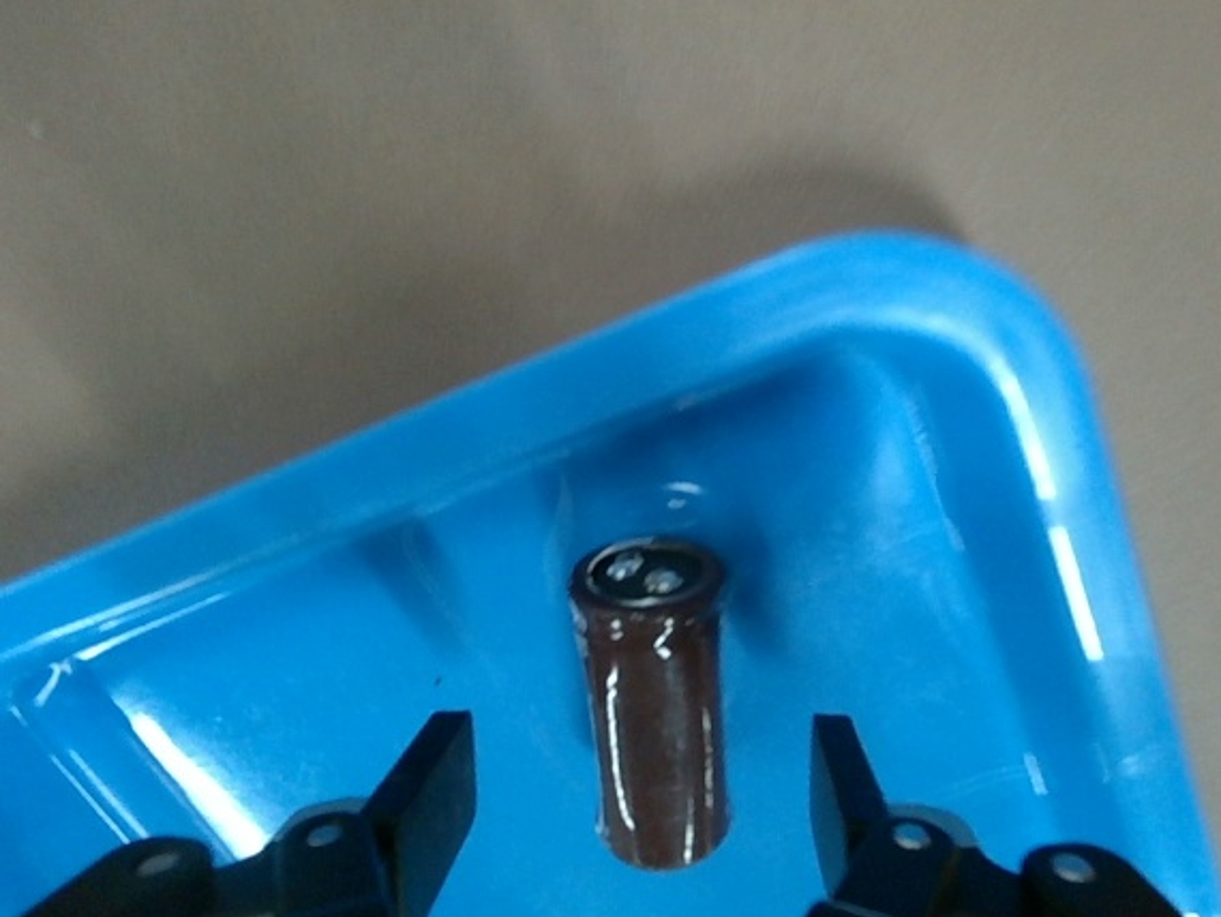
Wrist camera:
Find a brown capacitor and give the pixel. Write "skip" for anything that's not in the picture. x=654, y=725
